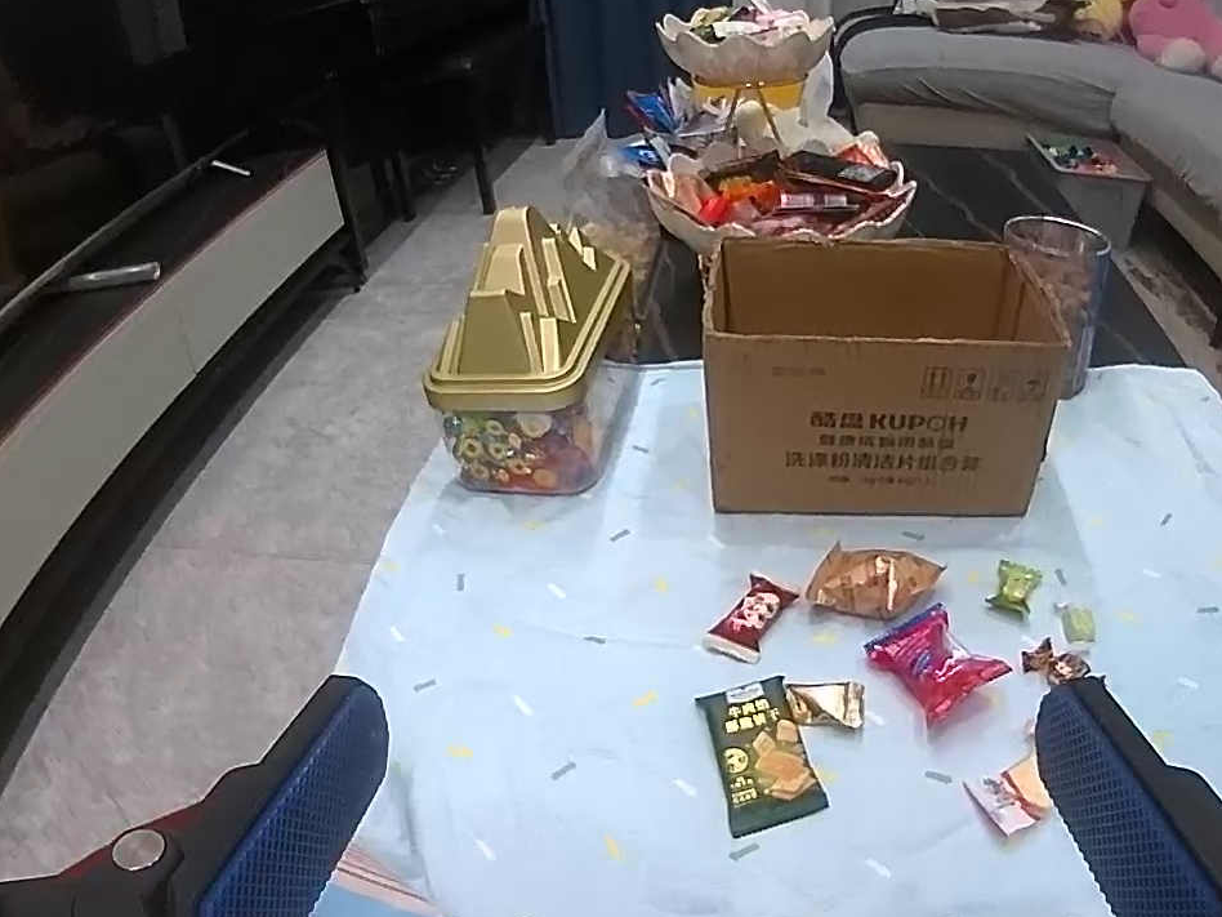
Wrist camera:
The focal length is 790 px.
Which of the pale blue cloth and the open cardboard box is the camera farther from?
My answer is the open cardboard box.
Before the grasp: does the open cardboard box fit within a 42 centimetres grip aperture? (yes/no)
Yes
For this image, determine the depth of the dark green packet.
It's about 41.1 centimetres away.
How far would I have to move to get from the open cardboard box at (878,379) to the dark green packet at (761,743) in a straight line?
Just about 22.8 centimetres.
